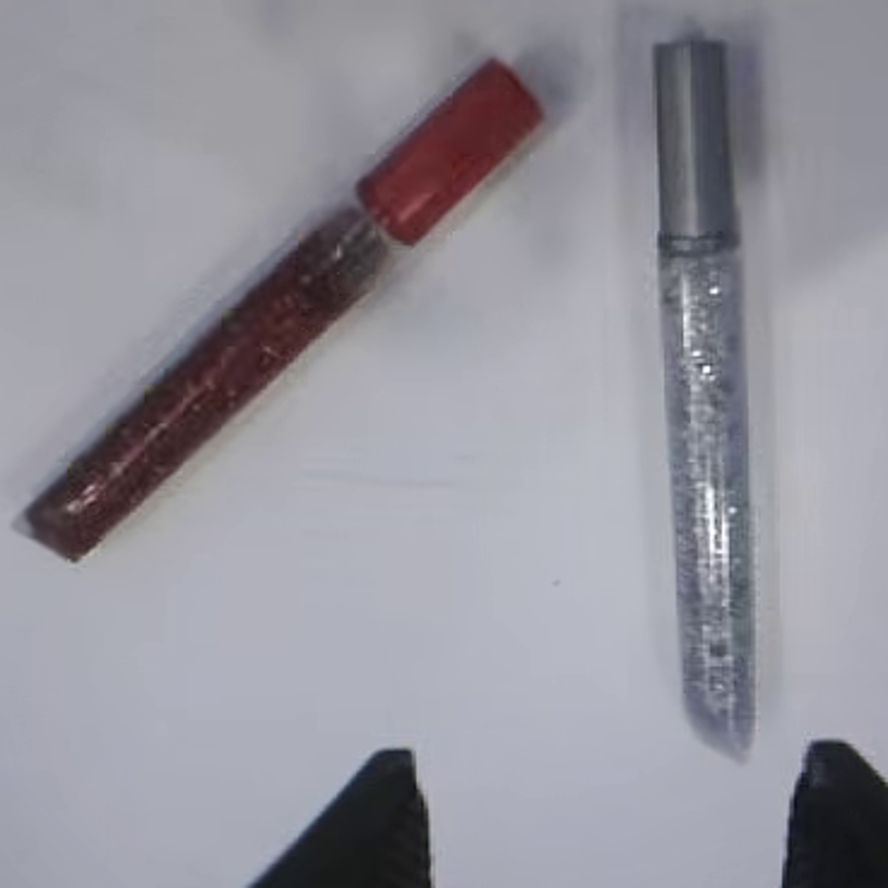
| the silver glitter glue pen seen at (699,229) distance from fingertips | 4 in. |
